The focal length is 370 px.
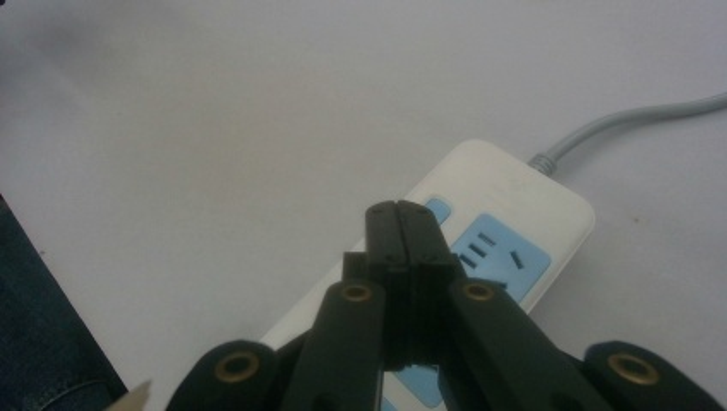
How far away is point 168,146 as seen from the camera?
0.245m

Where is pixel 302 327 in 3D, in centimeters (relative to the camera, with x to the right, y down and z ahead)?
(-2.4, 4.9, 14.8)

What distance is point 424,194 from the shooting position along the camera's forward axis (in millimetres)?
173

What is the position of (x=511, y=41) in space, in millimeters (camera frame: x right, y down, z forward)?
(102, -112, 255)

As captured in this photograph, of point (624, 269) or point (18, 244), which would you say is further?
point (18, 244)

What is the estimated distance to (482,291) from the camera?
7.2 cm

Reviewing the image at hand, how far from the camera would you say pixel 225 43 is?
0.947 ft

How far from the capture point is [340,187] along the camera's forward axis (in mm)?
215

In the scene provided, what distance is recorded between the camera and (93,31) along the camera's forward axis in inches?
12.47

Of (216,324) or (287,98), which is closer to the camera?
(216,324)

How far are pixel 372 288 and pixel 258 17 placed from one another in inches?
11.62

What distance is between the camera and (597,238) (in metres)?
0.183

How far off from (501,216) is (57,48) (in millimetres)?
375

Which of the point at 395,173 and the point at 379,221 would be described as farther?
the point at 395,173

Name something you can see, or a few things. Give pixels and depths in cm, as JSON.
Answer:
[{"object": "strip", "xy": [506, 197], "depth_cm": 16.6}]

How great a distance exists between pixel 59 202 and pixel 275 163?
0.139 metres

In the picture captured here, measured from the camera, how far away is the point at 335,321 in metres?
0.063

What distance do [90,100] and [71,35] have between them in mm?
93
